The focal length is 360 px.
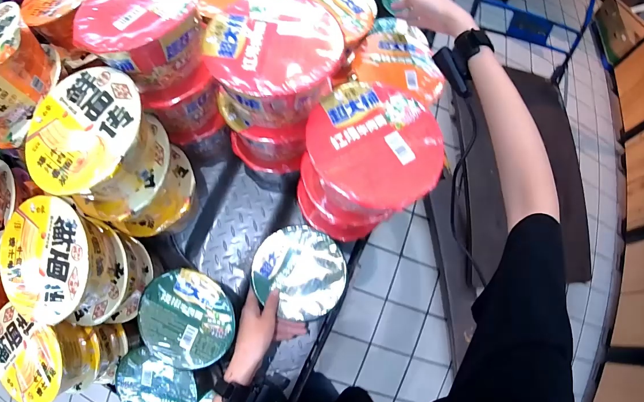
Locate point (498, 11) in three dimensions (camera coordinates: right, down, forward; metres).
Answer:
(1.265, -1.311, 1.991)

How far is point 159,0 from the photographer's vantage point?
0.984ft

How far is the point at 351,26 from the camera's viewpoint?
48.3 centimetres

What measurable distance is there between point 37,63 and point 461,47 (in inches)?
19.82

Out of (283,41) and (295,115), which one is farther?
(295,115)

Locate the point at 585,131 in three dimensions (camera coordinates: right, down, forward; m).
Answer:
(1.797, -0.477, 1.865)

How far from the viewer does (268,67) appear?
332 mm

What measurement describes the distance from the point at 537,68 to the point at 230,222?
228.3 centimetres

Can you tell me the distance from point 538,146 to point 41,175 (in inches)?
20.30

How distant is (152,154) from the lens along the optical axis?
0.387 metres

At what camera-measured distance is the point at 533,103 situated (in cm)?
168.0

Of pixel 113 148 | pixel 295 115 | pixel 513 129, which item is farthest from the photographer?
pixel 295 115

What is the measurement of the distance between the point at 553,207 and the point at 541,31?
1.631 meters

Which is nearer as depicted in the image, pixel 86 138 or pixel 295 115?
pixel 86 138

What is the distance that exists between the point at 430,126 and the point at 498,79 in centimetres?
9.9

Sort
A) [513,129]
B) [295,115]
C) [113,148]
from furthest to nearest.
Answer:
[295,115] → [513,129] → [113,148]

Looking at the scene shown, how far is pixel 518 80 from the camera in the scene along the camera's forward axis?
1.775 m

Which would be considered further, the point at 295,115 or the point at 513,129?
the point at 295,115

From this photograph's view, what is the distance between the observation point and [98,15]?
11.18 inches

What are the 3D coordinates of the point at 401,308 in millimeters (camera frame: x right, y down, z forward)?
(364, 477, 1508)

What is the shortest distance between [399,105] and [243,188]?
0.342 metres

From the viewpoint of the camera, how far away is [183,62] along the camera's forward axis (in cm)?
35.6

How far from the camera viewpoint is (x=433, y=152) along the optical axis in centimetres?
36.4
